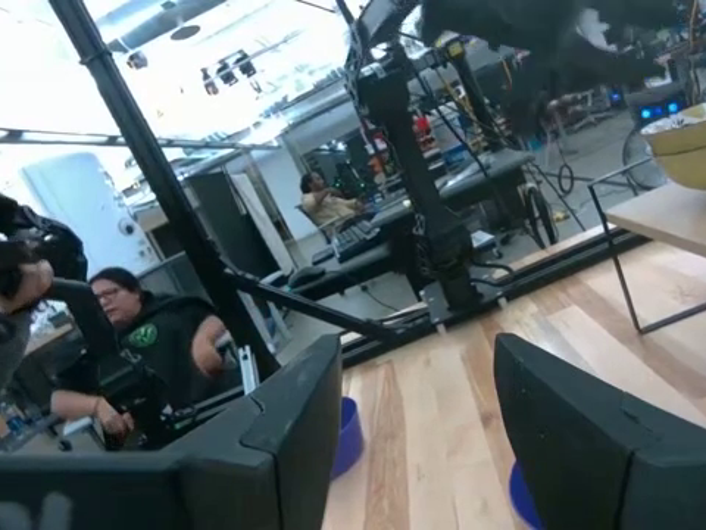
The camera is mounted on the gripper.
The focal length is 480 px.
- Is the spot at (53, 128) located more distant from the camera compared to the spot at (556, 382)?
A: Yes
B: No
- A
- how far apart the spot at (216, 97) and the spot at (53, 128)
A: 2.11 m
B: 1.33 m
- B
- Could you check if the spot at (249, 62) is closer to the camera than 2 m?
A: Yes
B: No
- B
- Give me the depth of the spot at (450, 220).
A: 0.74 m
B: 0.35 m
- A
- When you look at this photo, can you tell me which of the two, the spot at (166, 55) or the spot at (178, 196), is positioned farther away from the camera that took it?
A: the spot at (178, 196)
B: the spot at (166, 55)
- B
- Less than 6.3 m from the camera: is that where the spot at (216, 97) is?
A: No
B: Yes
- B
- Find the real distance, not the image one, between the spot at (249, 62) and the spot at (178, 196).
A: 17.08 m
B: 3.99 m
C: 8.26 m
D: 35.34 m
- B
